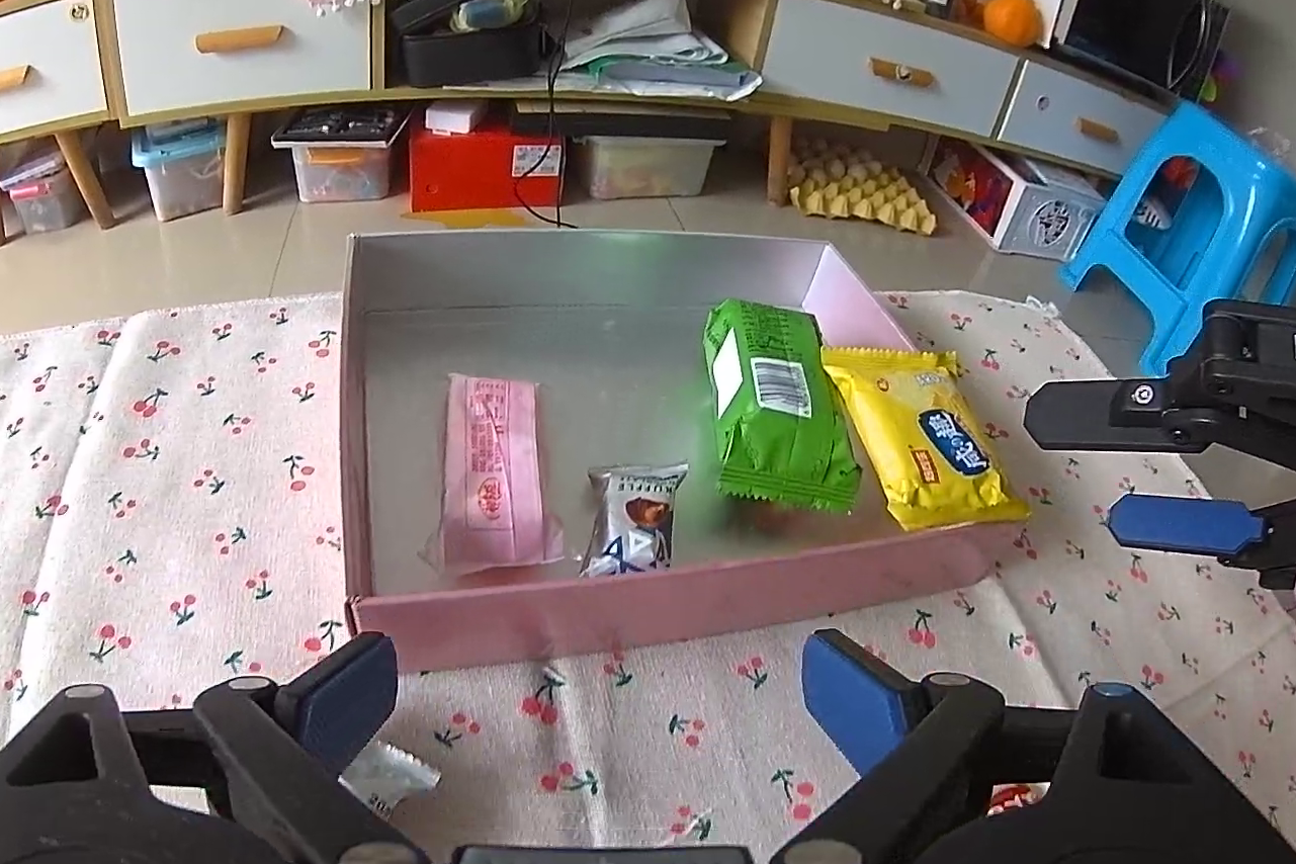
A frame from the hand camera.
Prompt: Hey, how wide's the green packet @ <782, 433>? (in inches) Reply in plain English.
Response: The breadth of the green packet @ <782, 433> is about 1.9 inches.

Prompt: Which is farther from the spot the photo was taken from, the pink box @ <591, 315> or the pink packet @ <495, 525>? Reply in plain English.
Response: In this photo, of the pink box @ <591, 315> and the pink packet @ <495, 525>, the more distant one is the pink box.

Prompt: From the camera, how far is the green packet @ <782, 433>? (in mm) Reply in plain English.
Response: Seen from the camera, the green packet @ <782, 433> lies at a depth of 275 millimeters.

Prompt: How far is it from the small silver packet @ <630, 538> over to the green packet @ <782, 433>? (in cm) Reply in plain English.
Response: The distance of the small silver packet @ <630, 538> from the green packet @ <782, 433> is about 7.1 centimeters.

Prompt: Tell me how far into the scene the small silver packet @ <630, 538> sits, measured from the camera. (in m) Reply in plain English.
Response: The z-distance from the camera to the small silver packet @ <630, 538> is 0.255 meters.

